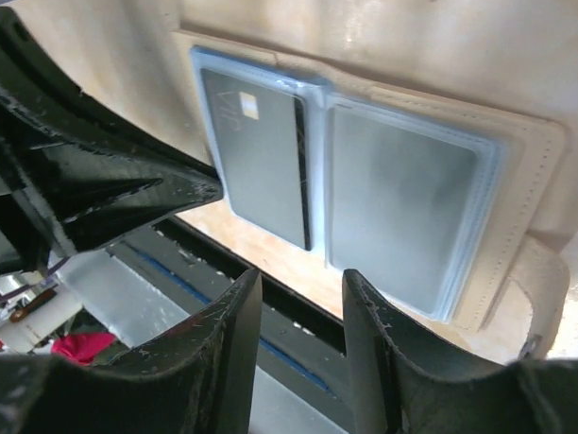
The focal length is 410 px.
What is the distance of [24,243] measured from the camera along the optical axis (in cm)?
18.7

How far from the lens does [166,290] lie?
436 millimetres

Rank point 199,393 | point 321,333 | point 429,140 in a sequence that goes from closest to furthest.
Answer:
point 199,393
point 429,140
point 321,333

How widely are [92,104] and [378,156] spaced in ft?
0.444

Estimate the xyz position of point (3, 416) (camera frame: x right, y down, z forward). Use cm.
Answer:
(-2.1, 1.5, 3.1)

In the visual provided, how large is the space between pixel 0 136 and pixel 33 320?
3.069 feet

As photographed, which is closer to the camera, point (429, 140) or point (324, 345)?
point (429, 140)

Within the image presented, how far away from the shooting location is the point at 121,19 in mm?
211

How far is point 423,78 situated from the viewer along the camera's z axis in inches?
4.92

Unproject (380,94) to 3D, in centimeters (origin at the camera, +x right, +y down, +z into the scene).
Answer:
(3.1, -4.2, 13.8)

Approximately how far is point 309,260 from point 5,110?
15.3cm

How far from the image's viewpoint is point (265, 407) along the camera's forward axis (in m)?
0.464

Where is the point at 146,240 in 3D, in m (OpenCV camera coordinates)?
(-0.134, 0.022, 0.394)

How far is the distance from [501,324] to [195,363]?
0.467ft

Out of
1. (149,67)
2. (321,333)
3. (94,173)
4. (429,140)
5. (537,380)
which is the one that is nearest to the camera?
(537,380)

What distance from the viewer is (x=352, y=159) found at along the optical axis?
0.151 metres

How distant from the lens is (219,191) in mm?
226

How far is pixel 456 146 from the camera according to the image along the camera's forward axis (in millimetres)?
130

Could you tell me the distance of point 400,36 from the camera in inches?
4.79

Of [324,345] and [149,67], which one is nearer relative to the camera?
[149,67]

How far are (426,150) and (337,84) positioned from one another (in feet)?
0.128

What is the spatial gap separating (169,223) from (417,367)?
0.304 metres

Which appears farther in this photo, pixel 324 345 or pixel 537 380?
pixel 324 345
